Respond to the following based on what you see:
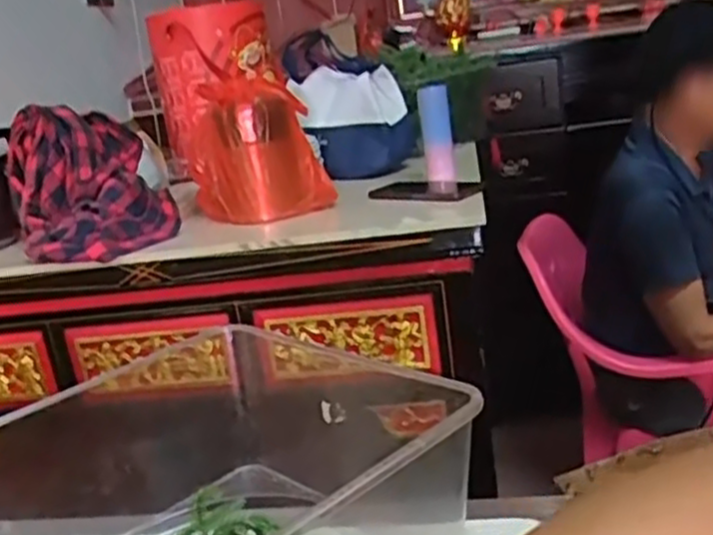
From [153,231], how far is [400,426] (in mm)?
457

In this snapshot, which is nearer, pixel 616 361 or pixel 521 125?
pixel 616 361

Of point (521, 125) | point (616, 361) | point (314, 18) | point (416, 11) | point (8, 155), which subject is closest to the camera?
point (8, 155)

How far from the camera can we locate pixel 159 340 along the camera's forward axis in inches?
43.12

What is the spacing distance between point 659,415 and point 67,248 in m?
1.116

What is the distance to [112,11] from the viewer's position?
6.508 ft

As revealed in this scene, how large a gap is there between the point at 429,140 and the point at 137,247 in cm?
44.0

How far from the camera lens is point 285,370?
3.569ft

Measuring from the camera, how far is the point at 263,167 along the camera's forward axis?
104.4cm

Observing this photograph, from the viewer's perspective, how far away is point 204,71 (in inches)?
55.91

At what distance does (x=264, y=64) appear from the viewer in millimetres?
1520

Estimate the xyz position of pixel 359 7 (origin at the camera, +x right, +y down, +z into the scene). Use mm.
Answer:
(10, -772, 2251)

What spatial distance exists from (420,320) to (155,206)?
41.7 cm

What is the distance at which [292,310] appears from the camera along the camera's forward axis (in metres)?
1.054

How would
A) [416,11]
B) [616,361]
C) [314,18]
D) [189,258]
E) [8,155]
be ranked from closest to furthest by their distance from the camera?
[189,258]
[8,155]
[616,361]
[416,11]
[314,18]

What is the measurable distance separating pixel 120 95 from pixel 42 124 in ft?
3.494

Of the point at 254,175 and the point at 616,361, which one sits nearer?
the point at 254,175

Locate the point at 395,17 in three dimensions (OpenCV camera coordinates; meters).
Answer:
(0.113, -0.715, 2.166)

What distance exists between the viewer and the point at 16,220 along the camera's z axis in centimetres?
116.9

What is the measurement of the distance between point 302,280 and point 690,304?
686 millimetres

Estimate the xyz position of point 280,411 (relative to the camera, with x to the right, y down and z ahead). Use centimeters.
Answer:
(-11.2, 21.2, 111.2)

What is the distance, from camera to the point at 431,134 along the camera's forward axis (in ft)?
3.568
